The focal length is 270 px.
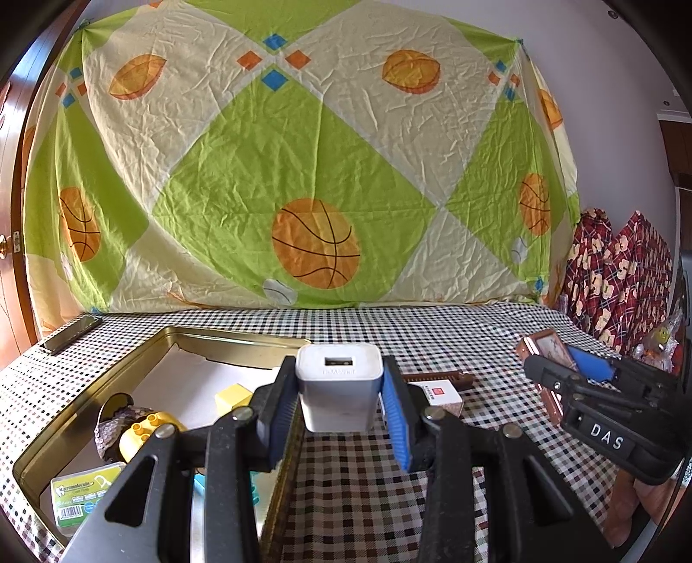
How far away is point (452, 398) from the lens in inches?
8.83

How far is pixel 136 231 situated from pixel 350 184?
414mm

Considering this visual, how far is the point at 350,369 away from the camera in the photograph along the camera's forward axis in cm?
10.9

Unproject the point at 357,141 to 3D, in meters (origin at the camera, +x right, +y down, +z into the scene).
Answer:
(0.033, -0.269, 0.404)

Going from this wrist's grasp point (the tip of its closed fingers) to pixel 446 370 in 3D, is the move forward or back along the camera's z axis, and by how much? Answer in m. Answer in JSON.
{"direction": "forward", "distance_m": 0.186}

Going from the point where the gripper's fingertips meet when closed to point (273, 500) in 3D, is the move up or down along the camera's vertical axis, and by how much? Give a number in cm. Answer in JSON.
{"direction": "down", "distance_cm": 7.1}

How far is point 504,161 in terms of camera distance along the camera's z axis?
459 millimetres

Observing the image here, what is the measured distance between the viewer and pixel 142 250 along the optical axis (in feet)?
1.315

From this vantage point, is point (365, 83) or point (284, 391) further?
point (365, 83)

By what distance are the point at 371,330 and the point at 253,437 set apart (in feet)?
1.213

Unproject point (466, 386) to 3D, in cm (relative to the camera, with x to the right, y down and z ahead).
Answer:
(14.9, 10.5, 27.2)

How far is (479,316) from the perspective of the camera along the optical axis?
19.21 inches

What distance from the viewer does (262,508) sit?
0.421 ft

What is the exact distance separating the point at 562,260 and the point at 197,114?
999 mm

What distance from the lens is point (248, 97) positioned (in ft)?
1.122

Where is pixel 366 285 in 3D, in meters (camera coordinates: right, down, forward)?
(0.051, -0.020, 0.490)

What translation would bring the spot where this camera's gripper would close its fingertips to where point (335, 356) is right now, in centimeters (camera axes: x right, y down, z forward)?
(-0.1, -0.8, -1.5)

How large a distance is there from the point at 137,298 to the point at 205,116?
1.201 feet

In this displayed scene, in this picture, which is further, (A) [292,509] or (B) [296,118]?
(B) [296,118]

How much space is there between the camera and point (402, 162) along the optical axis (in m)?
0.429

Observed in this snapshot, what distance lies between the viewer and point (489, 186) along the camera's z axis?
1.542 ft

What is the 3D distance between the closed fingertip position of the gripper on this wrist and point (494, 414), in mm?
213

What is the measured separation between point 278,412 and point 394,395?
0.042 m

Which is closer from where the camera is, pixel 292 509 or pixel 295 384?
pixel 295 384

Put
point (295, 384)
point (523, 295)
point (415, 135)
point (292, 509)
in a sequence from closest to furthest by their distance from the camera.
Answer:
point (295, 384)
point (292, 509)
point (415, 135)
point (523, 295)

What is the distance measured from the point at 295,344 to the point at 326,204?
25.6 centimetres

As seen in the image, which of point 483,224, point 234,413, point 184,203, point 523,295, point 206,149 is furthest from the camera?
point 523,295
